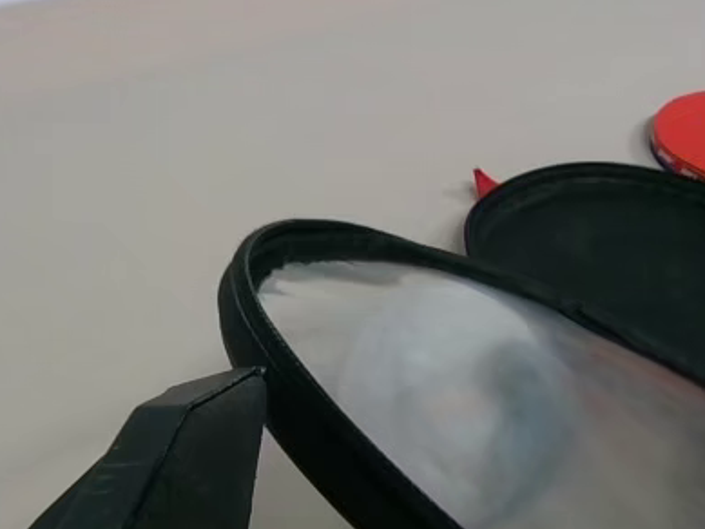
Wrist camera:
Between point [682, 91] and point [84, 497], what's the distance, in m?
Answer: 0.475m.
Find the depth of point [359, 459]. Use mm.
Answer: 95mm.
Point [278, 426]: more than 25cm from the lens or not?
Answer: No.
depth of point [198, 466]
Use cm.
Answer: 7.7cm.
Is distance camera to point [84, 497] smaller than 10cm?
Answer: Yes.
